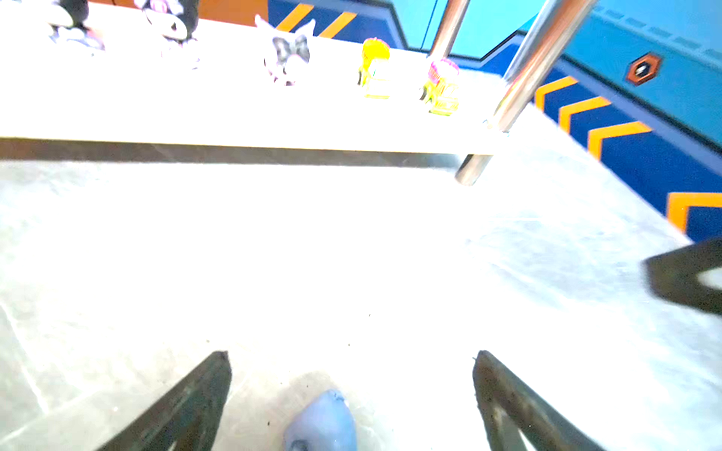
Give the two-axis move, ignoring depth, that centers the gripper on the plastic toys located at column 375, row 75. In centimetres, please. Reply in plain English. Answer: The move is 2.1cm to the right and 9.5cm up.
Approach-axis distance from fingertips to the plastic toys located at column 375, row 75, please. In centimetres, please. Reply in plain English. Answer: Roughly 20.7cm ahead of the tips.
